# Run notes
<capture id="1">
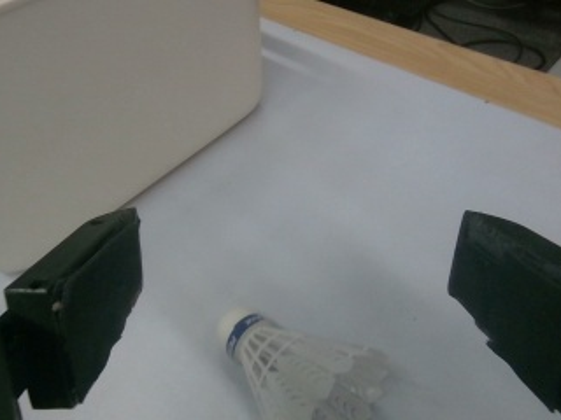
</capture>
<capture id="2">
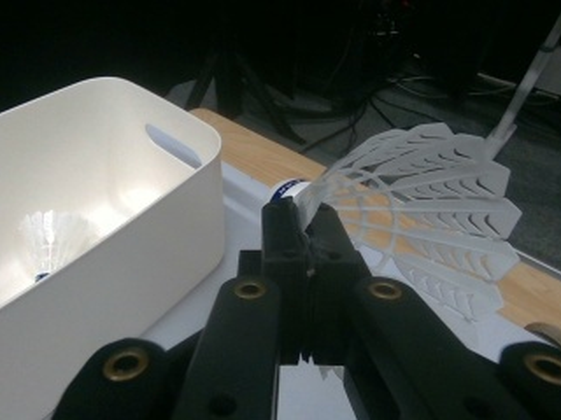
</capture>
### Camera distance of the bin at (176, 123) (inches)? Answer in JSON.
{"result_in": 13.1}

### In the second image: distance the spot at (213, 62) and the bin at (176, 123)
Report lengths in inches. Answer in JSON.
{"result_in": 48.6}

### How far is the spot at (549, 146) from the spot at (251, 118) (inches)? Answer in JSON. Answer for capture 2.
{"result_in": 47.0}

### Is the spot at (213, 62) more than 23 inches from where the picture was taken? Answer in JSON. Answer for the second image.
{"result": true}

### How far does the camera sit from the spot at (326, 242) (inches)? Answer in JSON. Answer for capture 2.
{"result_in": 3.5}

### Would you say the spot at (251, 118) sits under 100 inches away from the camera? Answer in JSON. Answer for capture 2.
{"result": true}

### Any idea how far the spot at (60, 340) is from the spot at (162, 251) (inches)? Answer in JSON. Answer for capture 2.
{"result_in": 3.5}

